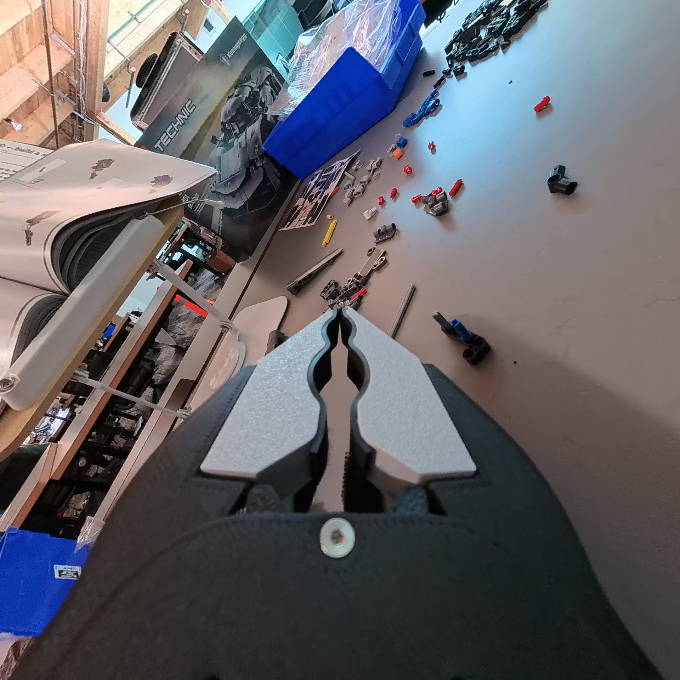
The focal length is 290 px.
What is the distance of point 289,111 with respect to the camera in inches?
21.52

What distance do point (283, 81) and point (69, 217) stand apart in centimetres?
62.1

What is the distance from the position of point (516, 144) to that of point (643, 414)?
0.217m

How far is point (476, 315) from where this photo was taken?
0.577ft

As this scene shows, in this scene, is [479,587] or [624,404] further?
[624,404]

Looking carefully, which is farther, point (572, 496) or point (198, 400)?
point (198, 400)

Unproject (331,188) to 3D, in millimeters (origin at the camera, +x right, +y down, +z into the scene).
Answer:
(-14, -249, 468)

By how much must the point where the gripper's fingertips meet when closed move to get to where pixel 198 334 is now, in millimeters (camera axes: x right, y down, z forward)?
(-311, 3, 474)

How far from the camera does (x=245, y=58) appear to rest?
0.583m

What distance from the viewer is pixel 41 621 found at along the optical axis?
26.5 cm

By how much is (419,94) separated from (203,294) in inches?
175.90

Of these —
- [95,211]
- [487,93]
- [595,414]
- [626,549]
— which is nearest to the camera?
[626,549]

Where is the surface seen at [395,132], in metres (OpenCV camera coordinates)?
(0.079, -0.296, 0.407)

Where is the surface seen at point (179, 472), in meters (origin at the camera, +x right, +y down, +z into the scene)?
(-0.036, 0.029, 0.063)

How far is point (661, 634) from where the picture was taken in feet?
0.272

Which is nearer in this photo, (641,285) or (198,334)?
(641,285)

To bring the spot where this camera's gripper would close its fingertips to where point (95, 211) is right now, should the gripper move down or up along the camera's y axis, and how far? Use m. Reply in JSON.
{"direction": "up", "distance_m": 0.101}

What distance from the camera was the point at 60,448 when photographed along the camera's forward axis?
154.1 cm

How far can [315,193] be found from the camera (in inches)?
20.73

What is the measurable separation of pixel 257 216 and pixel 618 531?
0.699m

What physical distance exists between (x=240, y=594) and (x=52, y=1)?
7.077m

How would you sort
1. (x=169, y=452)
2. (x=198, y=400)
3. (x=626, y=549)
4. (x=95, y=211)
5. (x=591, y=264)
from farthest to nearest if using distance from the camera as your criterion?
(x=198, y=400) > (x=95, y=211) > (x=591, y=264) > (x=626, y=549) > (x=169, y=452)

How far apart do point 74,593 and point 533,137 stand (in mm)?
319

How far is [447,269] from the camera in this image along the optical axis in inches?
8.30

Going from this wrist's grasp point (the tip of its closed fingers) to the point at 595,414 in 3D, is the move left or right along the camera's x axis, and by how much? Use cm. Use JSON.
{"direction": "right", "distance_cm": 10.4}

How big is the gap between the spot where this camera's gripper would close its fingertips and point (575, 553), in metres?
0.122

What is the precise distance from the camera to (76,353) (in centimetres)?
25.7
